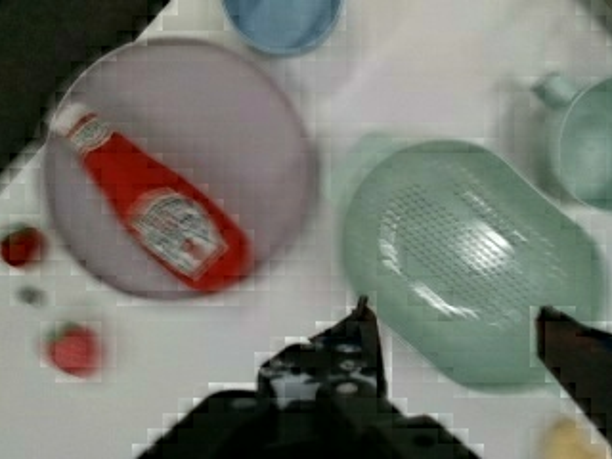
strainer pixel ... (x=467, y=249)
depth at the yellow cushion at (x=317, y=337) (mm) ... Not found.
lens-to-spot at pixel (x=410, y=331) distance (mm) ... 531
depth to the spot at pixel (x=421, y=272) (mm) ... 539
